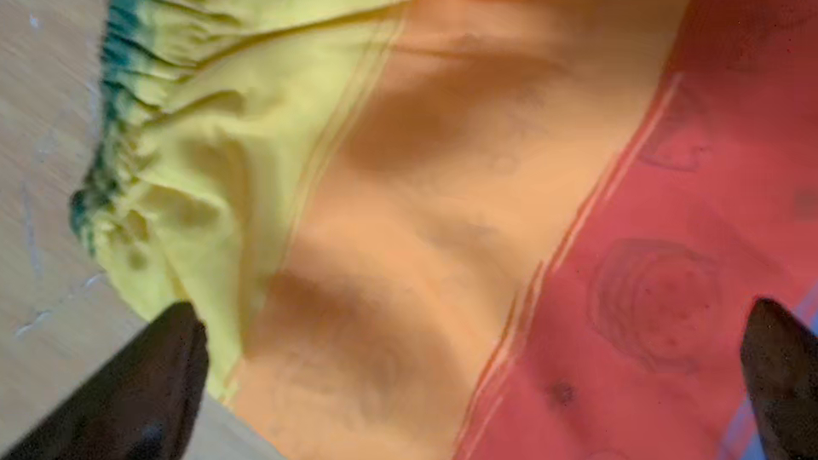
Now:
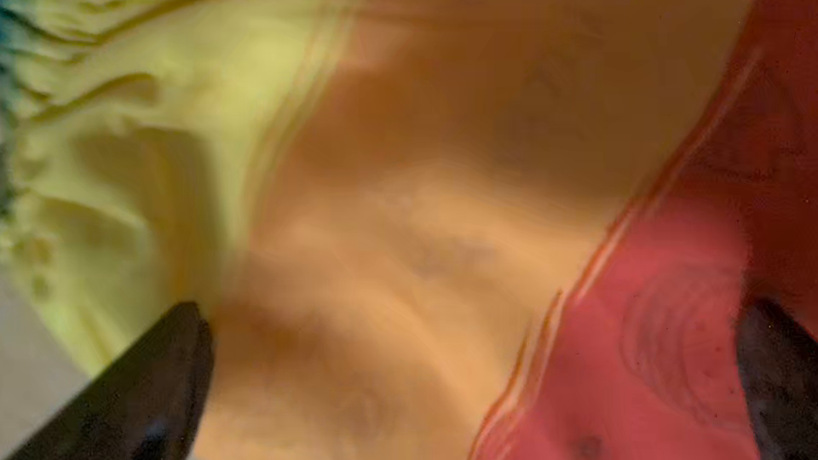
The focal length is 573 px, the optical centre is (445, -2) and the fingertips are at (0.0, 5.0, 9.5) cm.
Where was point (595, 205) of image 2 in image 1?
[567, 192]
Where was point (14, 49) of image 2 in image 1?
[133, 71]
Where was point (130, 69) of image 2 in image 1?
[222, 87]
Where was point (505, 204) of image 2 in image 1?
[501, 191]
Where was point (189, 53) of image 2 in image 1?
[268, 75]
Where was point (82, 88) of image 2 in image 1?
[185, 101]
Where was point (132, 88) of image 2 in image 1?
[224, 101]
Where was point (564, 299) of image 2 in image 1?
[544, 269]
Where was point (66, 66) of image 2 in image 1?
[175, 84]
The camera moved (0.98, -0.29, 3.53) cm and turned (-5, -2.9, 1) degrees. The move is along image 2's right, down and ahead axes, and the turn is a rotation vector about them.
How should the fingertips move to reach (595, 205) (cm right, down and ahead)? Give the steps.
Same point in image 1: (567, 192)
Lens distortion: small
With the camera's turn undone = (567, 192) rotated by (5, 2.9, -1) degrees = (597, 137)
Parallax in y = 137 - 205 = -68 px
Pixels from centre = 137 - (-2) = 139 px
Depth = (focal length * move down - pixels from centre * move ahead) / parallax = (573 * (-0.29) - 139 * 3.53) / (-68) = (-166.17 - 490.67) / (-68) = -656.84 / (-68) = 9.7 cm
Right of the camera ~ 2.5 cm
Down from the camera ~ 3.3 cm
Offset = (right, down, depth) - fingertips = (2.5, 3.3, 9.7) - (0.0, 5.0, 9.5) = (2.5, -1.7, 0.2) cm
Between the fingers? maybe
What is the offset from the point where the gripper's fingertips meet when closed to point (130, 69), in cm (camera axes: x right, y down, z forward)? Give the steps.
Same point in image 1: (222, 87)
Lens distortion: small
With the camera's turn undone = (222, 87) rotated by (5, 2.9, -1) degrees = (258, 39)
Parallax in x = 258 - 130 = 128 px
Pixels from centre = 258 - 445 = -187 px
Depth = (focal length * move right - pixels from centre * move ahead) / parallax = (573 * 0.98 - (-187) * 3.53) / 128 = (561.54 - (-660.11)) / 128 = 1221.65 / 128 = 9.5 cm
Right of the camera = (x - centre x) * depth / focal length = (130 - 445) * 9.5 / 573 = -5.2 cm
Down from the camera = (y - centre y) * depth / focal length = (69 - (-2)) * 9.5 / 573 = 1.2 cm
Offset = (right, down, depth) - fingertips = (-5.2, 1.2, 9.5) - (0.0, 5.0, 9.5) = (-5.2, -3.8, 0.0) cm
Between the fingers? no
